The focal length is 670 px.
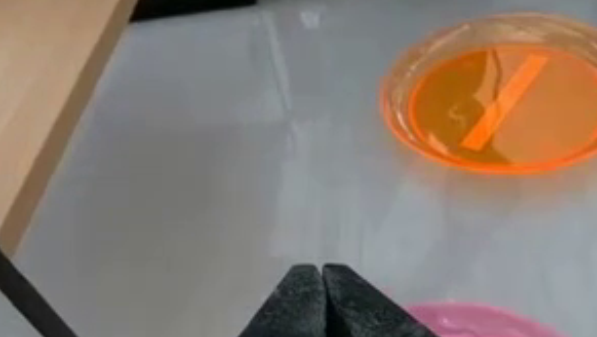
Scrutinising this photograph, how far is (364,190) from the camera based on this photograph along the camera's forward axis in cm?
40.2

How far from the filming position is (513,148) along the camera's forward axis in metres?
0.400

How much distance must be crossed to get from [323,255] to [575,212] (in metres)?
0.136

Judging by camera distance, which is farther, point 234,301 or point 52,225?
point 52,225

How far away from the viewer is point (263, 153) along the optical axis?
444 mm

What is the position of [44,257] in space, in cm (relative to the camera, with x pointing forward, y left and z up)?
(41.1, 16.1, -5.7)

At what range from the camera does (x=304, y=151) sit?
43.8 centimetres

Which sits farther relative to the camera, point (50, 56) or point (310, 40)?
point (310, 40)

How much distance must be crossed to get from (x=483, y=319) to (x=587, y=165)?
0.397 ft

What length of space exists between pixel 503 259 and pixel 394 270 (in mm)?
55

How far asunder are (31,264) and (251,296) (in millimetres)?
152

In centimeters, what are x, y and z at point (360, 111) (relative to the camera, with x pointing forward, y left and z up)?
(45.5, -4.1, 3.8)

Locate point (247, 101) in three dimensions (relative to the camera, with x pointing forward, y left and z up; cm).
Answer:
(48.8, 3.8, 4.8)

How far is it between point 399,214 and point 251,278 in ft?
0.299

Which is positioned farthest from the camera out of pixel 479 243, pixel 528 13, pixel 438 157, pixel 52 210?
pixel 528 13

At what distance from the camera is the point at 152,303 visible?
368 mm

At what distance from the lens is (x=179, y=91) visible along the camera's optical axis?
1.698 feet

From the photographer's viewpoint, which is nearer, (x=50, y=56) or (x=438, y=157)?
(x=50, y=56)

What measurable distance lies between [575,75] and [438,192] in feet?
0.422

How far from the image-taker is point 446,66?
46.7 centimetres

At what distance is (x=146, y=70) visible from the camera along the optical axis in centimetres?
54.7

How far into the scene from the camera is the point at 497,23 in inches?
18.85

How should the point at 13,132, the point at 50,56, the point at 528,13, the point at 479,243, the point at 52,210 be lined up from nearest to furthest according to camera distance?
the point at 13,132
the point at 50,56
the point at 479,243
the point at 52,210
the point at 528,13
